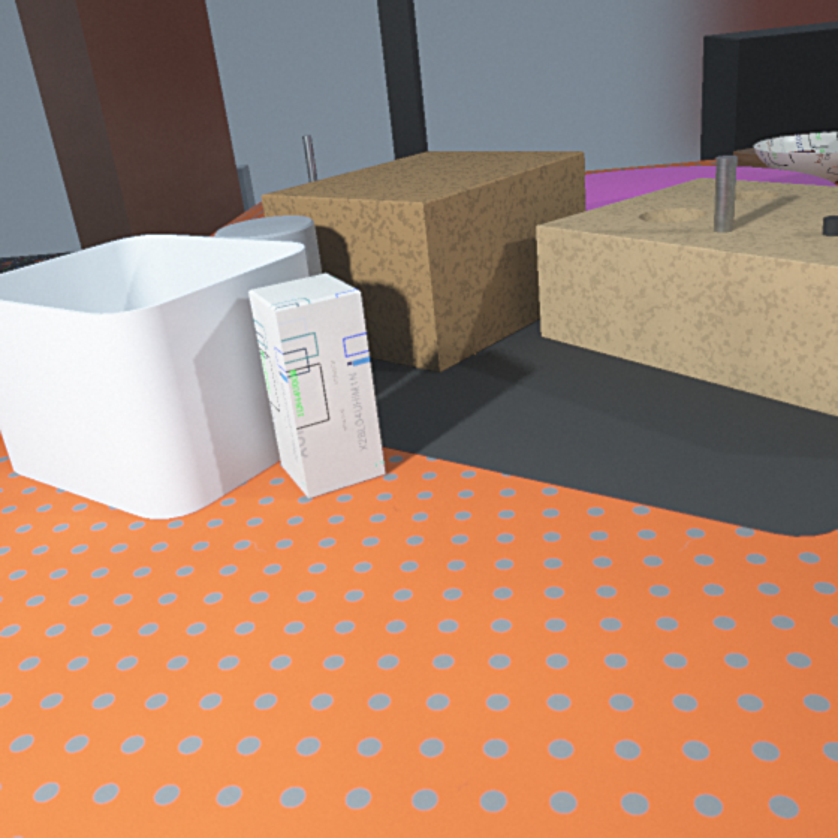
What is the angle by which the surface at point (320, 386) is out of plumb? about 0 degrees
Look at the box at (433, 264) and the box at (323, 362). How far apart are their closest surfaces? about 7.4 centimetres
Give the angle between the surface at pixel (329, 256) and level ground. about 90 degrees
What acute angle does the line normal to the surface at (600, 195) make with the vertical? about 13 degrees
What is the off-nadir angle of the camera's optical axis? about 66 degrees
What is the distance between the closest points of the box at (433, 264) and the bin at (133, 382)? about 5.7 centimetres
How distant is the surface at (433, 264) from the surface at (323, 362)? about 10.8 centimetres
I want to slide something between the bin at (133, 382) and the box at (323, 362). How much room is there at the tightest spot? about 0.4 centimetres
